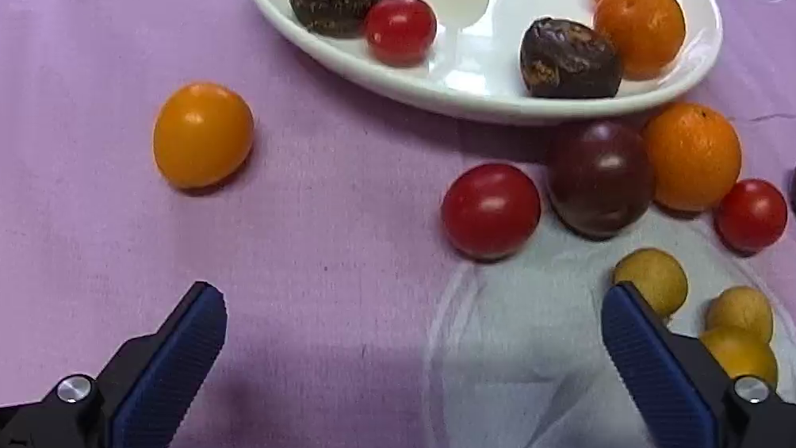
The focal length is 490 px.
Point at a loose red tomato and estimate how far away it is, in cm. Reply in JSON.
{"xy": [489, 211], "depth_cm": 14.8}
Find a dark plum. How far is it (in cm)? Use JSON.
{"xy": [600, 178], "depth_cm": 15.1}
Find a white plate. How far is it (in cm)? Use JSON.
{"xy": [579, 102], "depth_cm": 15.7}
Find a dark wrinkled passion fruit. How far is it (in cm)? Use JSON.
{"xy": [568, 60], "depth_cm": 18.2}
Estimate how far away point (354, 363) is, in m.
0.136
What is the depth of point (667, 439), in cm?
7.1
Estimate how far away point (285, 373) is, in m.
0.131
